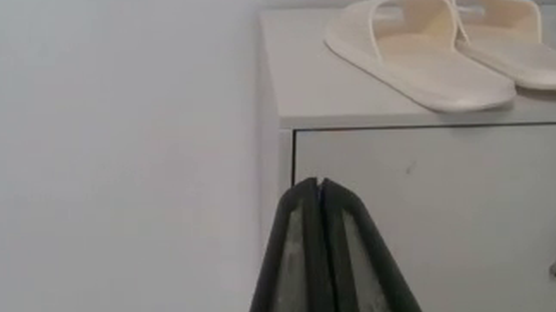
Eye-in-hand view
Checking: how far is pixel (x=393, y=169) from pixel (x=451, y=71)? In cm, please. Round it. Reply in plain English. The direct distance between pixel (x=393, y=169) and pixel (x=451, y=71) works out to 8 cm.
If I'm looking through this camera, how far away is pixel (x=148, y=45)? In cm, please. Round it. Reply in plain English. Relative to the camera, pixel (x=148, y=45) sits at a depth of 59 cm.
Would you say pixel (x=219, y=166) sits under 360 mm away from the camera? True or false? False.
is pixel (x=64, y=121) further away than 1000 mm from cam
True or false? False.
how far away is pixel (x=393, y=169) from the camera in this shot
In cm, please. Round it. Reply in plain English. The distance between the lens and pixel (x=393, y=169) is 38 cm.
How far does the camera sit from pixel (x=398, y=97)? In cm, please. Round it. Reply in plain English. Measured from the camera, pixel (x=398, y=97) is 38 cm away.
